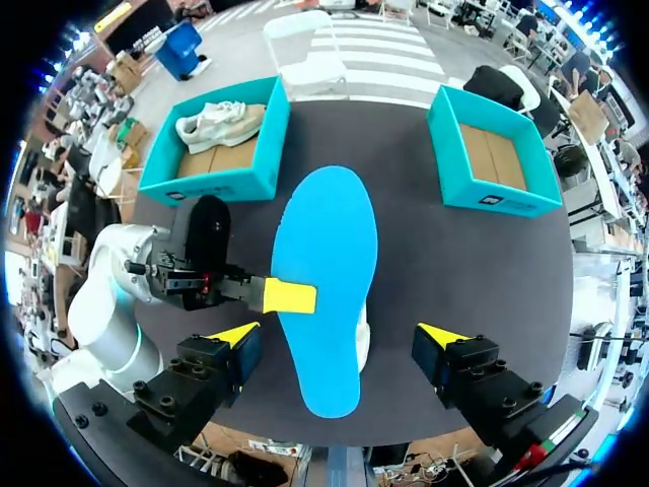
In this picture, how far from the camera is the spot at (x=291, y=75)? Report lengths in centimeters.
96.2 cm

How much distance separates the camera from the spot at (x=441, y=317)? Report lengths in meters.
0.437 m

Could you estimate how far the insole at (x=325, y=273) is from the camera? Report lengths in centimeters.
17.0 cm

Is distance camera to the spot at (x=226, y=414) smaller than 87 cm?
Yep

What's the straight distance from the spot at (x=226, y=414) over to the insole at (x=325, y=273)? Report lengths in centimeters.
58.1 cm

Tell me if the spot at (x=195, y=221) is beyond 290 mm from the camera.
Nope

